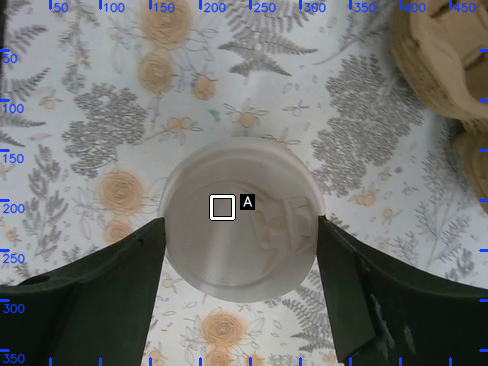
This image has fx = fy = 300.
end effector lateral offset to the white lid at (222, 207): Left by 0.009 metres
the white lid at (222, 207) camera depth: 0.147 metres
